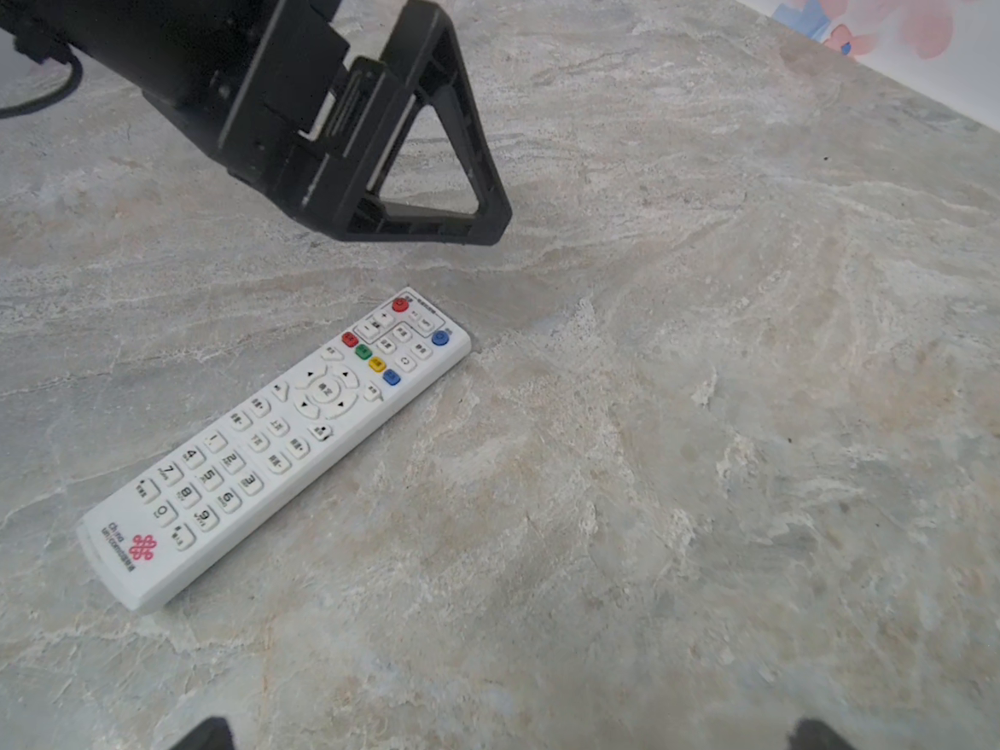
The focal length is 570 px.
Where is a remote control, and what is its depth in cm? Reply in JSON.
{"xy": [159, 531], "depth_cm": 23.4}
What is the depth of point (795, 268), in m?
0.338
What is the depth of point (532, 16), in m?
0.489
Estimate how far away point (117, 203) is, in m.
0.367
